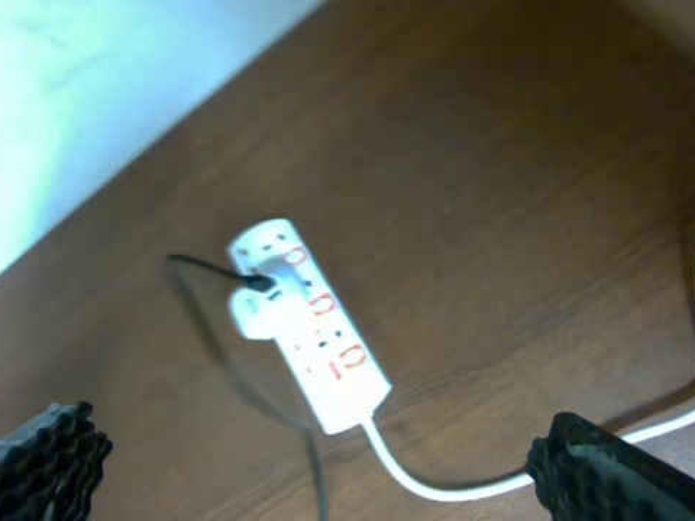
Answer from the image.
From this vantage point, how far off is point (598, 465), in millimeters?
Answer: 78 mm
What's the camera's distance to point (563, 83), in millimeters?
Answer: 441 mm
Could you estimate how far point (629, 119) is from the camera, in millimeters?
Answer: 417 mm
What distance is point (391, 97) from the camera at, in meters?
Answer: 0.487 m
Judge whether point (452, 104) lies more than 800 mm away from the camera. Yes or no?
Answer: No
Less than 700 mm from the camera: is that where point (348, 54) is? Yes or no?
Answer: Yes
